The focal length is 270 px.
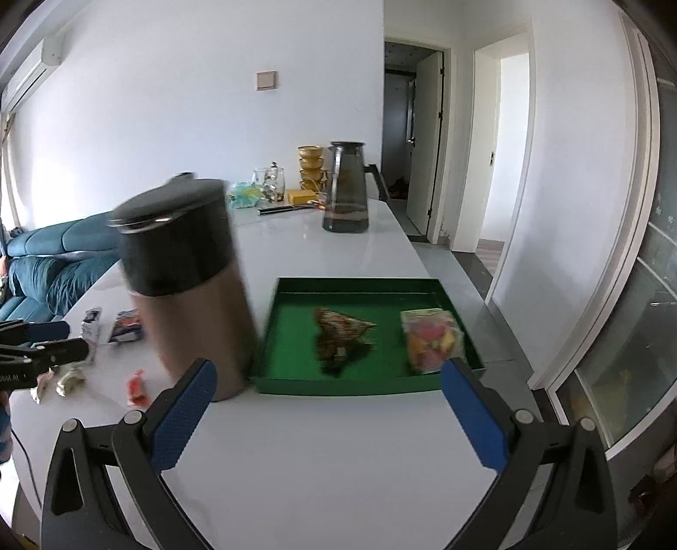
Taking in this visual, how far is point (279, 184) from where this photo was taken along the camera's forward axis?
92.9 cm

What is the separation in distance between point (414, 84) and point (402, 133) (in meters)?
0.83

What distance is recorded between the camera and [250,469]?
0.702ft

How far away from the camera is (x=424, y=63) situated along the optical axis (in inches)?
82.43

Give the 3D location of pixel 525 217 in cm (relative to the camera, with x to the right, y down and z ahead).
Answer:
(112.0, -34.8, 127.8)

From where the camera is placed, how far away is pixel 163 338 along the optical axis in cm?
22.9

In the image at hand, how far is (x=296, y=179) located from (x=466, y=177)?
5.632 feet

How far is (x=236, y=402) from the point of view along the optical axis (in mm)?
285

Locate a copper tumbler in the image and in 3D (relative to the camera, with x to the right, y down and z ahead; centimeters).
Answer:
(198, 313), at (-13.2, 3.6, 22.5)

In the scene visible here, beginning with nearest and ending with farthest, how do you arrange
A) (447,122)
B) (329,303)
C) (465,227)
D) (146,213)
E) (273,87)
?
1. (146,213)
2. (329,303)
3. (273,87)
4. (447,122)
5. (465,227)

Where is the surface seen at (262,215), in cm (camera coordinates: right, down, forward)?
(-24.9, -19.8, 83.5)

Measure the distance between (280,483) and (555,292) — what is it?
1442 mm

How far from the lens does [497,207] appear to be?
7.627 feet

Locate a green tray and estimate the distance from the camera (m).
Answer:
(354, 384), 0.296 m

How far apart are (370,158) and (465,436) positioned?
1042 mm

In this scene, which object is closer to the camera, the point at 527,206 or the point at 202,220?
the point at 202,220

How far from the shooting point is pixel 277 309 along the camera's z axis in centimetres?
44.0

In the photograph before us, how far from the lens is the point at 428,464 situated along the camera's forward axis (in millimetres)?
226

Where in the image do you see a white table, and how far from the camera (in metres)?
(337, 447), 0.248 metres

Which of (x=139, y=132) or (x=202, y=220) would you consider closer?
(x=202, y=220)
